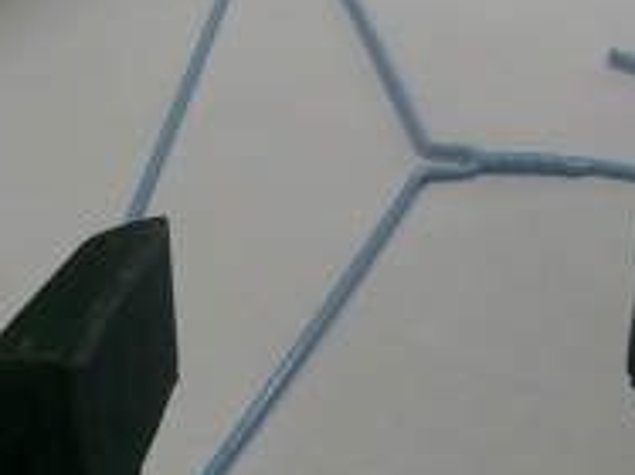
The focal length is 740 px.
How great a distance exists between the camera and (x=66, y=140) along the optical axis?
29.7cm

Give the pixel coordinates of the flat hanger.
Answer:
(365, 171)

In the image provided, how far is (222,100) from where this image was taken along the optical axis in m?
0.294

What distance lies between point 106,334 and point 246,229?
175mm

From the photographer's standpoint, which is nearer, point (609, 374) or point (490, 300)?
point (609, 374)

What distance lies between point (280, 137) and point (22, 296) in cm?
10.6

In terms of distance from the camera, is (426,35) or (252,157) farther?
(426,35)

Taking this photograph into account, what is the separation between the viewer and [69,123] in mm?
302

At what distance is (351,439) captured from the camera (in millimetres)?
198

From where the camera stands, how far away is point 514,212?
0.767 feet

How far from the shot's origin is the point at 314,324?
0.729 ft

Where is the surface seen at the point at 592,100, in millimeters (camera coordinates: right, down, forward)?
(97, -48, 257)

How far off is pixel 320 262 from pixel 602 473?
102 mm

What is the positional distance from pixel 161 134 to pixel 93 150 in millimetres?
28

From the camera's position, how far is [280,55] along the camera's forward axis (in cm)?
30.3

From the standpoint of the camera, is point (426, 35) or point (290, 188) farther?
point (426, 35)

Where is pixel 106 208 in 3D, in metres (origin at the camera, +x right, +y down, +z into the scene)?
(-0.076, -0.010, 0.269)

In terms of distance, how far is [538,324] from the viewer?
209mm
